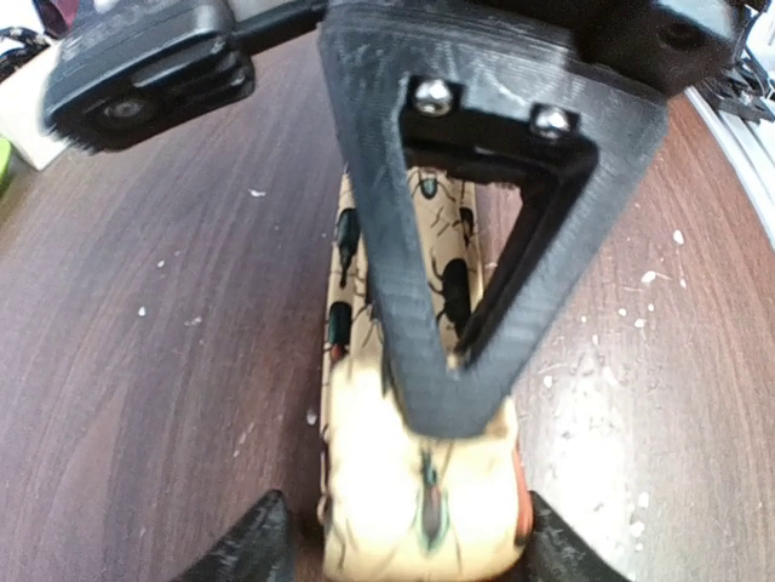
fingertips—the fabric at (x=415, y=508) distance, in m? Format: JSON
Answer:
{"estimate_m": 0.026}
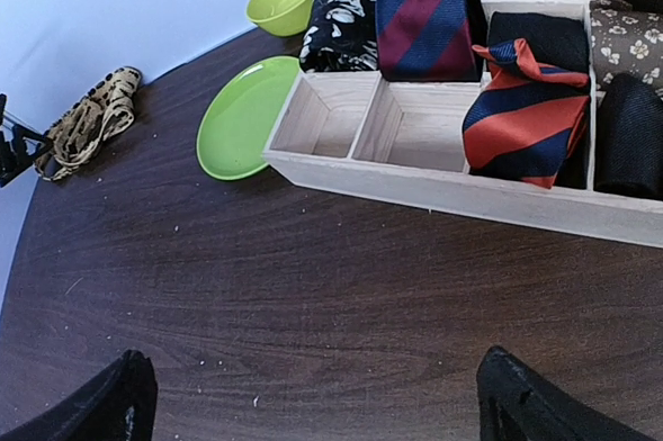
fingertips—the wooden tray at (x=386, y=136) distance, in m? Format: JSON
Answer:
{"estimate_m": 0.219}
